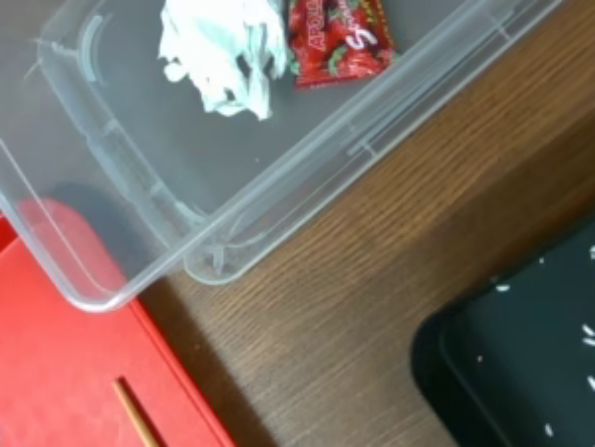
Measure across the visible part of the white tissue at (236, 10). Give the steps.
Actual size ≈ 6.1 cm
Opposite edges: (165, 6), (282, 13)
Size in pixels = √((282 − 165)² + (13 − 6)²) = 117 px
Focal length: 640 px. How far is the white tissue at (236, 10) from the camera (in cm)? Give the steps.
Distance from the camera = focal length × actual size ÷ size in pixels = 640 × 6.1 ÷ 117 = 33.4 cm
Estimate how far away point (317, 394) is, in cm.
33.5
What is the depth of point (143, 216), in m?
0.357
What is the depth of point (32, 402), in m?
0.385
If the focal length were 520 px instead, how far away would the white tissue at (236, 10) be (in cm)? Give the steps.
Distance from the camera = focal length × actual size ÷ size in pixels = 520 × 6.1 ÷ 117 = 27.1 cm
